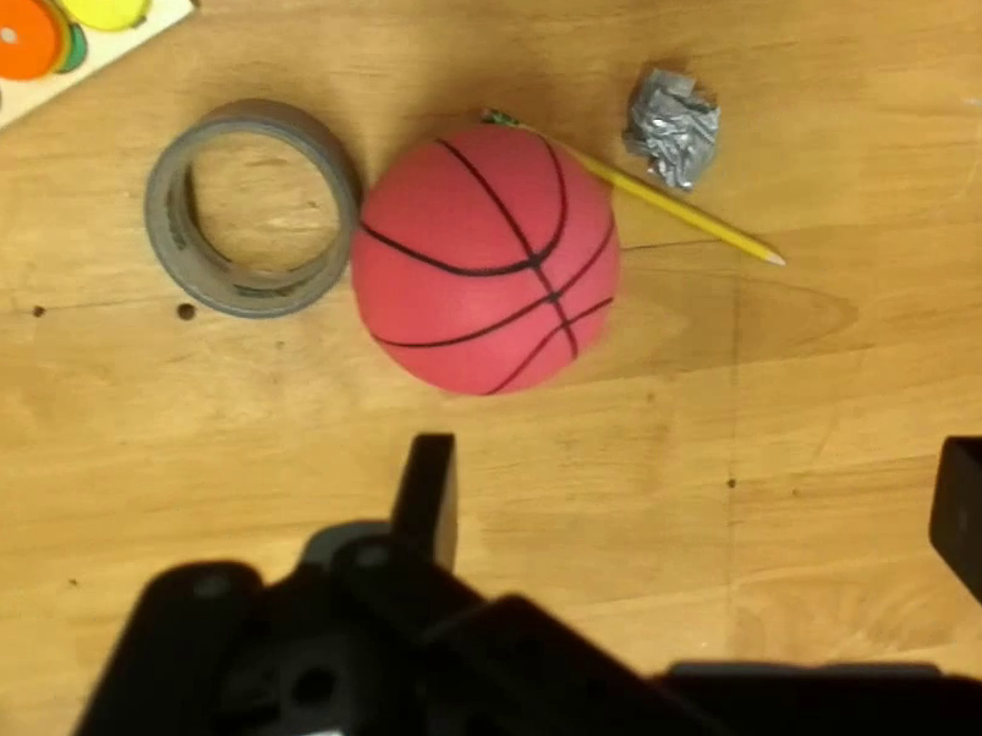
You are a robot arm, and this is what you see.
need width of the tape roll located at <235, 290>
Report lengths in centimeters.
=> Around 9.6 cm across.
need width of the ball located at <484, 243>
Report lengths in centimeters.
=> Around 11.2 cm across.
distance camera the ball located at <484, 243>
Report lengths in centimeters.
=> The depth is 34.5 cm.
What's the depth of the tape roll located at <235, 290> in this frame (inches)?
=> Depth: 16.6 in.
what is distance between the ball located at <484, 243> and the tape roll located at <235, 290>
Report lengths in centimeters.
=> It comes to 14.4 cm.
